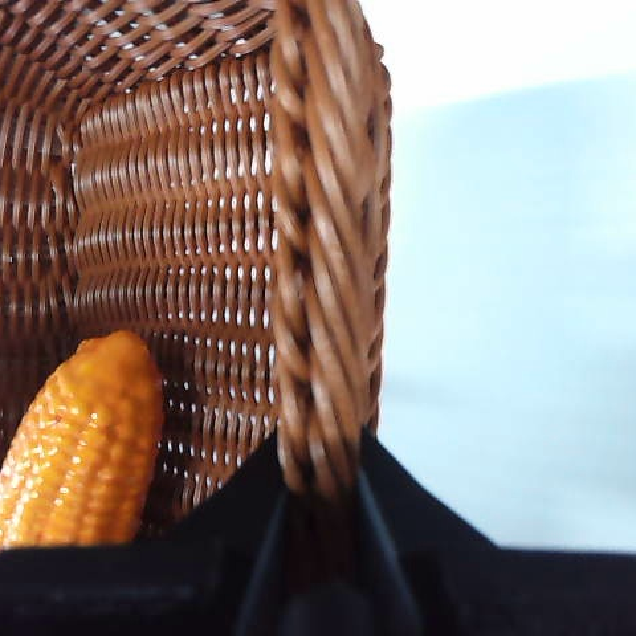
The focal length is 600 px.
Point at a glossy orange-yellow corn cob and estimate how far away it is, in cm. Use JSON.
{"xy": [78, 452], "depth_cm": 18.3}
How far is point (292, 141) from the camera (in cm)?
10.2
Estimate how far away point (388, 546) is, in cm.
7.9
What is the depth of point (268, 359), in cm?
18.6
